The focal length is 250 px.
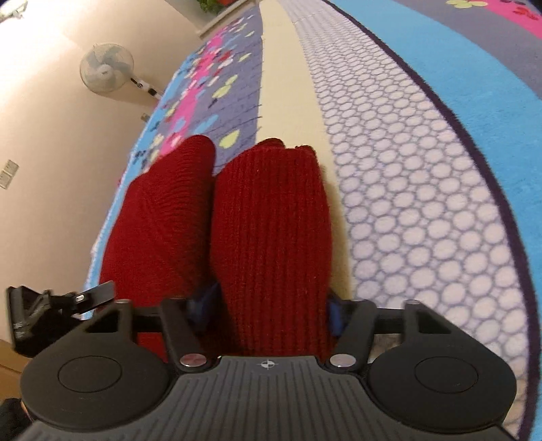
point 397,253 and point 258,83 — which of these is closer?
point 397,253

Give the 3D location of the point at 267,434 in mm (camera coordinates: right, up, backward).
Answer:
(0, -38, -35)

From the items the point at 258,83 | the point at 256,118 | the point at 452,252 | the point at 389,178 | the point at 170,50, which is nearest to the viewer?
the point at 452,252

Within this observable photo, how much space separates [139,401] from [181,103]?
83.2 cm

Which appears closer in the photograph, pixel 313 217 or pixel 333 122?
pixel 313 217

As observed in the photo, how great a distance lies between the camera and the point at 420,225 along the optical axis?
0.508ft

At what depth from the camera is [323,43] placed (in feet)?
1.158

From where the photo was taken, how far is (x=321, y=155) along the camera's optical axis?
241mm

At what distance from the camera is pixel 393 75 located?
22.5 centimetres

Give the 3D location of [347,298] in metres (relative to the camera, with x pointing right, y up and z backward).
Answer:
(0.054, -0.049, -0.166)

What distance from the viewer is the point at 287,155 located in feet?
0.544

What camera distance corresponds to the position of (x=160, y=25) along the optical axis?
1.345 meters

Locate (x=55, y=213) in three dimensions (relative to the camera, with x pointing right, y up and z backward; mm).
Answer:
(-1242, 76, -1081)

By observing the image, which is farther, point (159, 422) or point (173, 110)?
point (173, 110)

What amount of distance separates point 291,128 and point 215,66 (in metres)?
0.590

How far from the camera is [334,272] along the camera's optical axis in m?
0.181

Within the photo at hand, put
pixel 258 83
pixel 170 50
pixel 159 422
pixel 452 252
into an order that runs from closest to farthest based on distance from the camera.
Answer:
pixel 159 422 < pixel 452 252 < pixel 258 83 < pixel 170 50

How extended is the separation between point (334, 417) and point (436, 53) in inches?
13.65

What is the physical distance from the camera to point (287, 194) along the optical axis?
0.506 feet

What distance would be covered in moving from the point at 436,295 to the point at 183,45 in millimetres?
2185

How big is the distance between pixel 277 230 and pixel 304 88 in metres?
0.264

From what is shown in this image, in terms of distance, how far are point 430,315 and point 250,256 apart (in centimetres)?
9.8

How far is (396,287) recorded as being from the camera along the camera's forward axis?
15.0 centimetres
